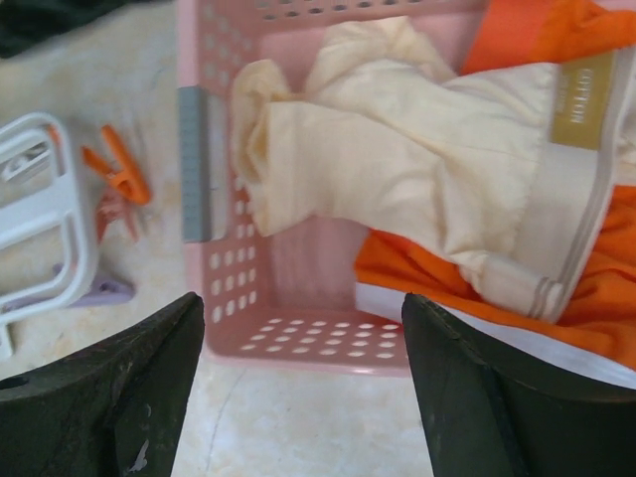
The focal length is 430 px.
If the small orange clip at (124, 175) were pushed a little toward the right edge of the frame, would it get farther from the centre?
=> No
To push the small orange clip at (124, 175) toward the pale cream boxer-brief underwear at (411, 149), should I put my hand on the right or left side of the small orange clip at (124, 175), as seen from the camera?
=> Left
